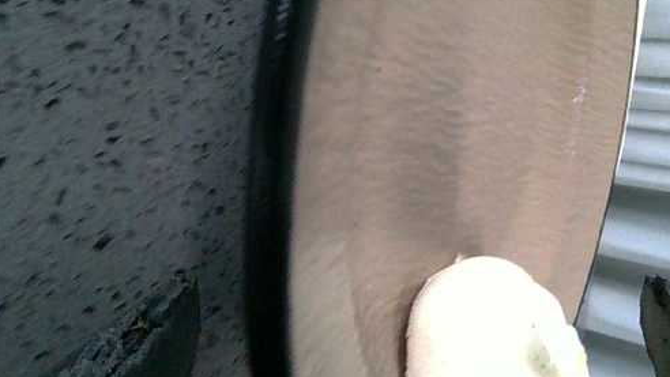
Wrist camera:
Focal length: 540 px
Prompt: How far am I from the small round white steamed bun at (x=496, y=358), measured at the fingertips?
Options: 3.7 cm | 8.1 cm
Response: 3.7 cm

